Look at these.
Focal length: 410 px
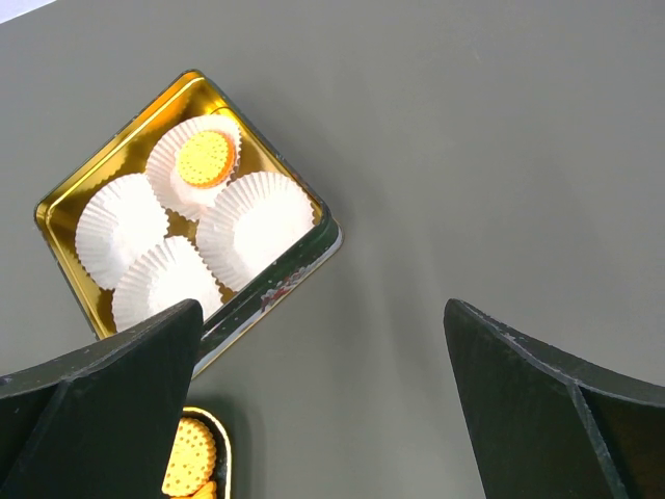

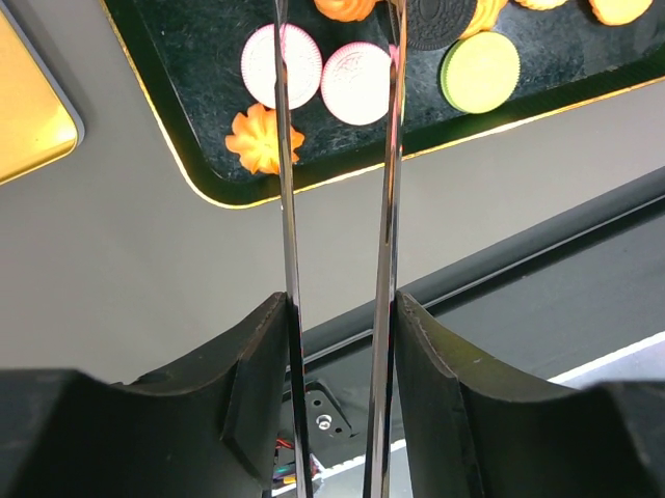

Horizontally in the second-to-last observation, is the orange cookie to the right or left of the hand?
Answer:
left
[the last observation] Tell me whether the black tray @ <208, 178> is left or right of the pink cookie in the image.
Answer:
left
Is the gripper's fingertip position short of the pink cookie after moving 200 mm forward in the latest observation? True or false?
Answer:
false
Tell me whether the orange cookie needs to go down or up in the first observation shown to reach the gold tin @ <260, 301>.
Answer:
down
